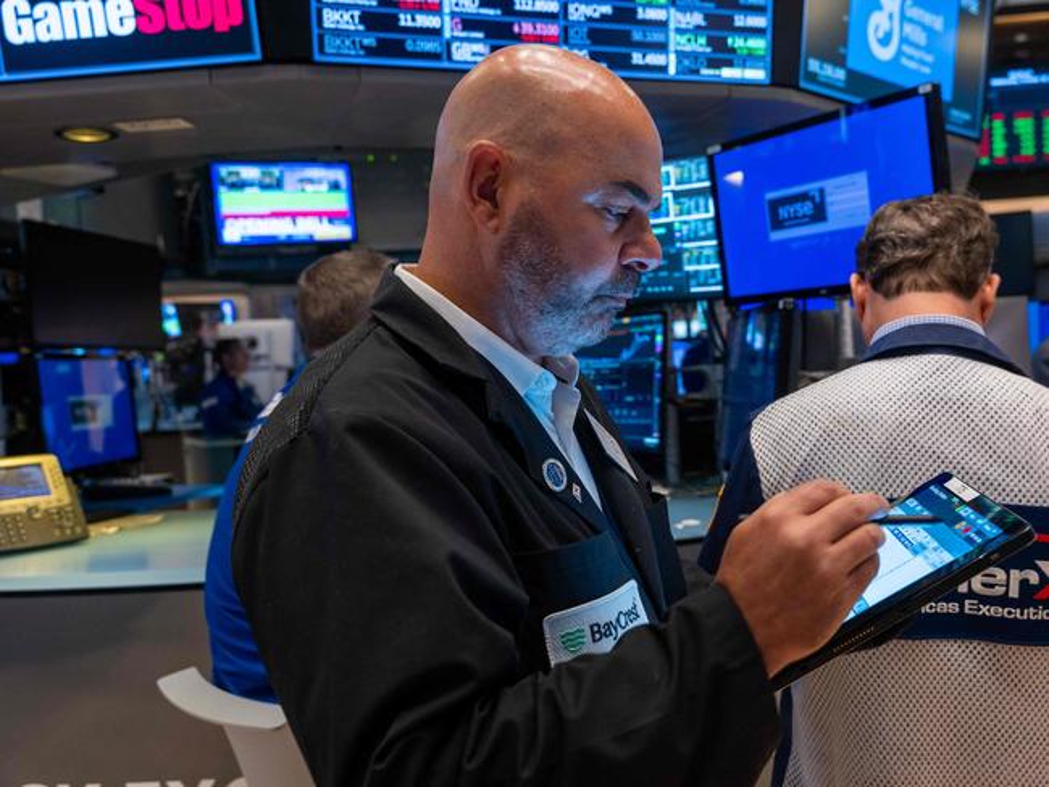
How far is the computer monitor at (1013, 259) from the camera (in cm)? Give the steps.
Edge pixels: (1013, 213), (1015, 296)
Actual span ≈ 37.0 cm
Span in pixels = √((1015 - 1013)² + (296 - 213)²) = 83 px
Focal length ≈ 930 px
Depth = focal length · actual span / span in pixels = 930 · 37.0 / 83 = 414.6 cm
